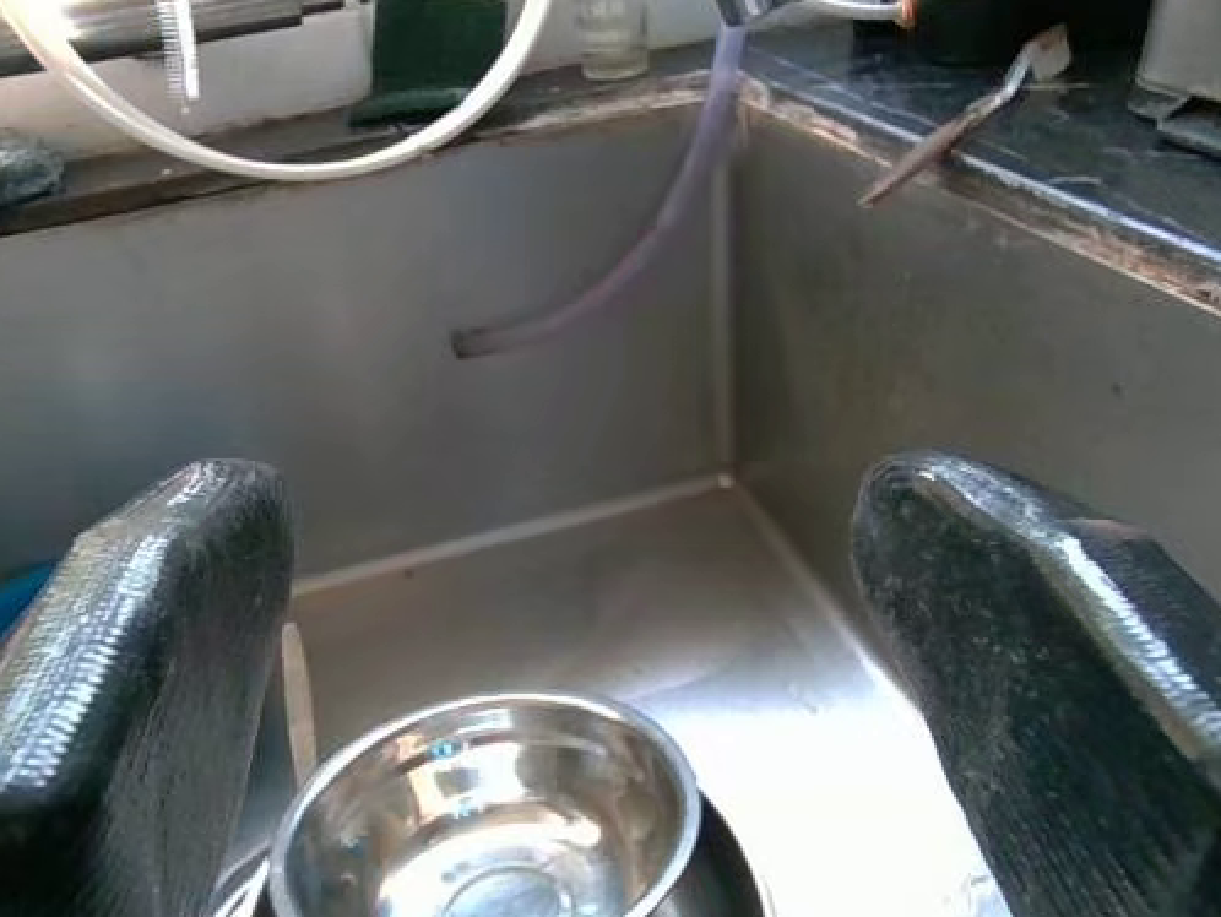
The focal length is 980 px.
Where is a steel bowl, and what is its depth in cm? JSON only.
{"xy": [476, 856], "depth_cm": 36.8}
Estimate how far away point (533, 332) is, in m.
0.485
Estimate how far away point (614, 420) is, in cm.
52.0
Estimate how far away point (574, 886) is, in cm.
35.4
